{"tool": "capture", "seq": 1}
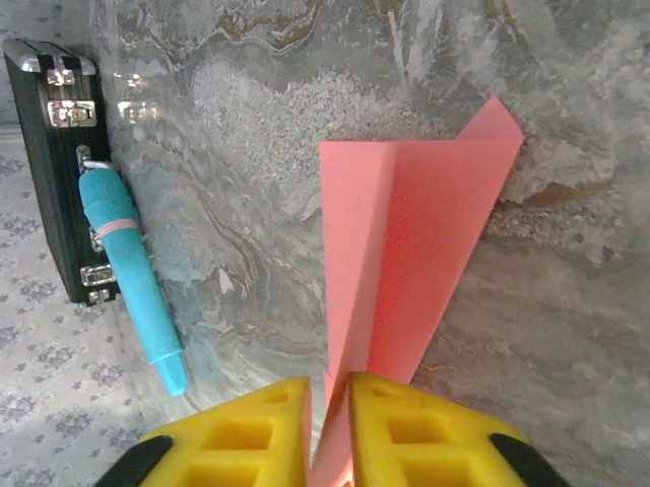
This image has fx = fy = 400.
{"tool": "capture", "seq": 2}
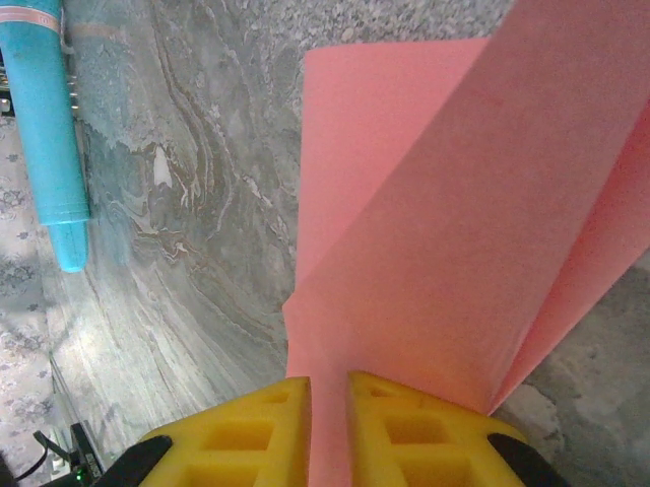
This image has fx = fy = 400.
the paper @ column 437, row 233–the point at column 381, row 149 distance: 2.1 centimeters
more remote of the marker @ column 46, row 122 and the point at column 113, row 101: the marker @ column 46, row 122
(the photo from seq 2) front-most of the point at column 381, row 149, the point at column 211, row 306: the point at column 381, row 149
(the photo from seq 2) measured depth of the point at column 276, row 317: 12.2 centimeters
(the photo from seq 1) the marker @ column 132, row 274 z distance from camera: 37.5 centimeters
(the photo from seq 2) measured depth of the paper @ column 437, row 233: 7.2 centimeters
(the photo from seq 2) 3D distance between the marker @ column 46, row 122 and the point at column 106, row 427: 27.1 centimeters
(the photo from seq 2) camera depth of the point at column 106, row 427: 36.2 centimeters
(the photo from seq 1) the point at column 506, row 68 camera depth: 9.8 centimeters
